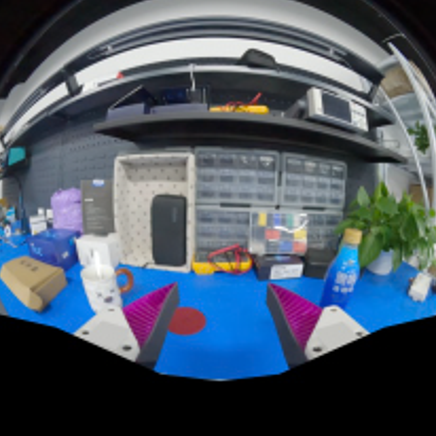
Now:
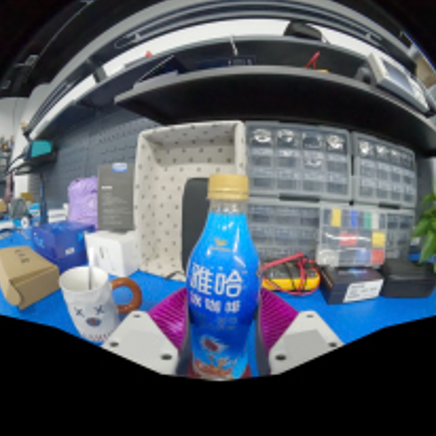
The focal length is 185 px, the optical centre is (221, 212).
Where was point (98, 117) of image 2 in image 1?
[69, 126]
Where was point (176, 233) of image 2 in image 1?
[146, 233]
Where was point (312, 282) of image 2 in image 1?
[245, 265]
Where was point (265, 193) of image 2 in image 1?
[209, 202]
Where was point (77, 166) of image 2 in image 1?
[50, 172]
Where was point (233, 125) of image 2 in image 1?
[186, 157]
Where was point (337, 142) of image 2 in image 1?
[267, 162]
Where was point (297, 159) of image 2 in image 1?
[234, 176]
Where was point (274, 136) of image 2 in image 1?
[217, 159]
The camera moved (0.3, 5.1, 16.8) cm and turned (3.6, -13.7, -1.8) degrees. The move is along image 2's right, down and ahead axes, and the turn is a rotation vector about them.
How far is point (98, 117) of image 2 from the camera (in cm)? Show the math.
Match in image 1: (69, 126)
Lens distortion: too large to triangulate
Depth: about 75.8 cm
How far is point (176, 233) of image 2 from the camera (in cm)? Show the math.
Match in image 1: (146, 233)
Lens distortion: too large to triangulate
Depth: about 48.2 cm
